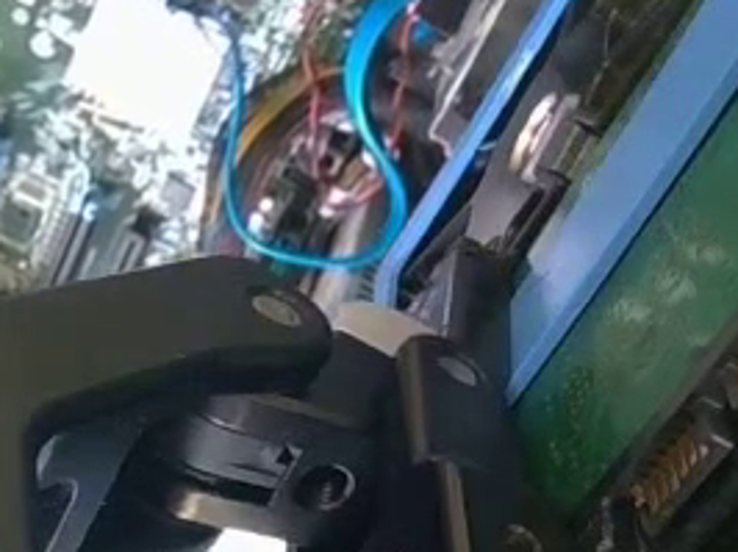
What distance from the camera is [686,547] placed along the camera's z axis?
4.05 inches

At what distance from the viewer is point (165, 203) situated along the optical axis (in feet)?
1.409

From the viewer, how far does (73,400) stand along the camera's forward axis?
0.288ft

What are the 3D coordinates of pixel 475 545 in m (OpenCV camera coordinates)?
(0.009, 0.021, 0.086)

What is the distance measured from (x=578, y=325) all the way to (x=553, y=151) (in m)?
0.042

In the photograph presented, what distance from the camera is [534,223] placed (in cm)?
15.7

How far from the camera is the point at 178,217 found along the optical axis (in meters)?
0.431

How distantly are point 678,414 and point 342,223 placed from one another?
0.303 metres

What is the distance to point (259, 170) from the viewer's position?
356 mm

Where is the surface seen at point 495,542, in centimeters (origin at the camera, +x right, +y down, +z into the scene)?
(1.0, 2.2, 8.8)

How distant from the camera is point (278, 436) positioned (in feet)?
0.362

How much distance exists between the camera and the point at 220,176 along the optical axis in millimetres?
419

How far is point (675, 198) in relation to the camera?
11.8cm

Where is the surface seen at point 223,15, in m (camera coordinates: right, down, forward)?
(-0.048, -0.088, 0.396)
